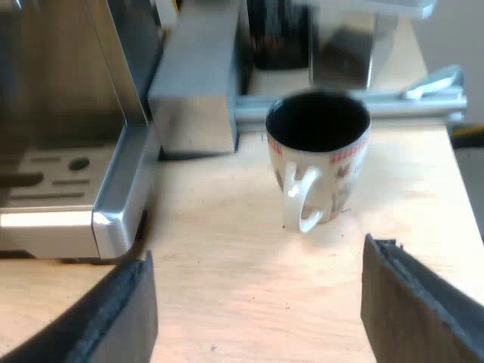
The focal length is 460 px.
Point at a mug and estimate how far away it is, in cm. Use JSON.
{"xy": [318, 159], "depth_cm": 33.8}
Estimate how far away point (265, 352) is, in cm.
33.8
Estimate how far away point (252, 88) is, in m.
0.576
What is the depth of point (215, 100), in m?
0.447
